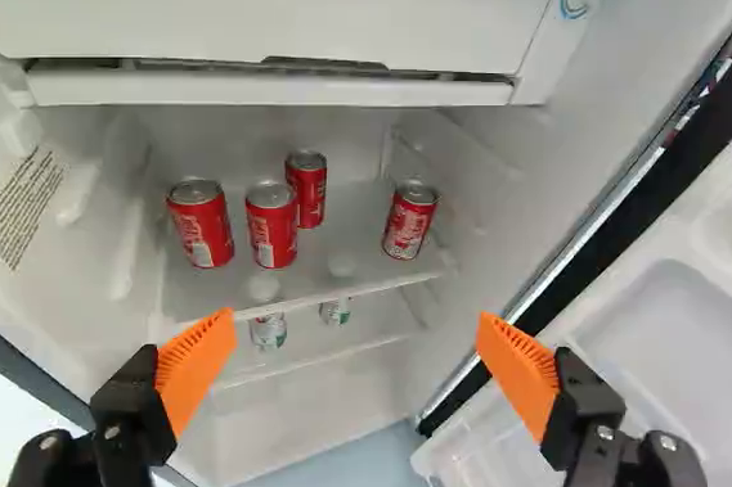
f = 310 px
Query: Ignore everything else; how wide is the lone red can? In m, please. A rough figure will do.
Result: To fit around the lone red can, the fingers should spread 0.05m.
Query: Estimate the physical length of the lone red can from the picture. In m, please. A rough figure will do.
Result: The estimate for the length of the lone red can is 0.11m.
